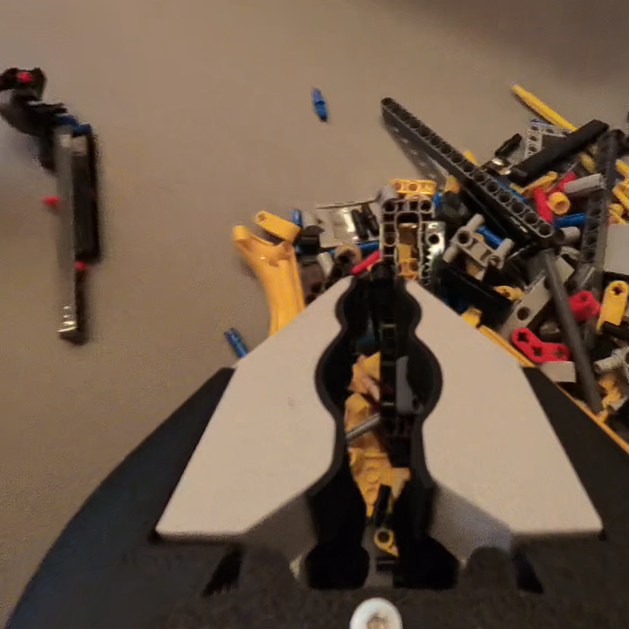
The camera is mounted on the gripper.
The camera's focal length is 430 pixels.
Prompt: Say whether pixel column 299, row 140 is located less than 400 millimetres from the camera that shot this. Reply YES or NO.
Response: YES

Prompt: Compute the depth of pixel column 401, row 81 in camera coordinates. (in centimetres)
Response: Around 24.1 centimetres

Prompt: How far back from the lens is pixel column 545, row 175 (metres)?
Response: Around 0.189 metres

